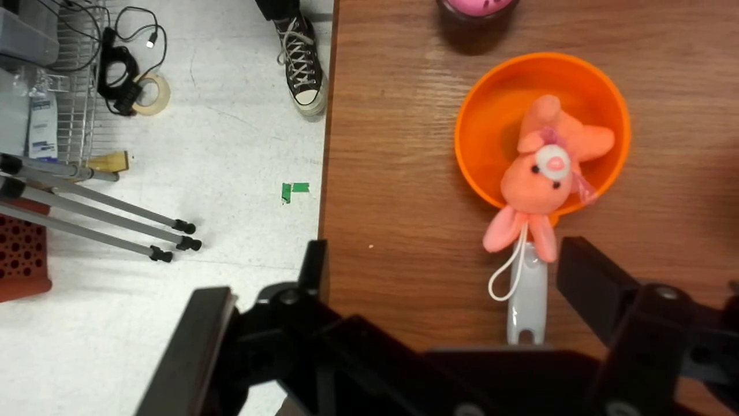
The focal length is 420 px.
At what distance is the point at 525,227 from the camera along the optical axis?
232 mm

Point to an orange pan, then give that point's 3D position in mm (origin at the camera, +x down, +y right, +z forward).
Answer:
[486, 136], at (-44, 73, 262)

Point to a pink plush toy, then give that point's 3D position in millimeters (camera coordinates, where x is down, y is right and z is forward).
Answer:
(529, 188), at (-10, 84, 220)

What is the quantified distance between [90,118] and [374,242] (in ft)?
3.683

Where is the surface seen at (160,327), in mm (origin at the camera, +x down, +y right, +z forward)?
(313, -545, 1110)

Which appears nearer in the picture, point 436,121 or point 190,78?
point 436,121

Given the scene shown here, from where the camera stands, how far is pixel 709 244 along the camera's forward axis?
242mm

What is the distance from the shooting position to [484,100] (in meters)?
0.258

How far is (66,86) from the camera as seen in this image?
1058 millimetres

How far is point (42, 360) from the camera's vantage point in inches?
45.67

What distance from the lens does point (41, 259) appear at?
114.2 centimetres

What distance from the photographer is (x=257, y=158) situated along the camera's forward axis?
1.104 meters

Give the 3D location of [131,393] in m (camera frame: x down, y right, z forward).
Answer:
(0.488, -0.621, 1.111)

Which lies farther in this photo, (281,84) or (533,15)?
(281,84)

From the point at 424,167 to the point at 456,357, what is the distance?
18.9cm

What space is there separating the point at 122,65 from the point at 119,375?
0.829 meters

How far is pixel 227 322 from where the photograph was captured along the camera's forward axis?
0.104m

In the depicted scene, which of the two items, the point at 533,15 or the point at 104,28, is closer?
the point at 533,15

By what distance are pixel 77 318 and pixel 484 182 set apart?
1.282m
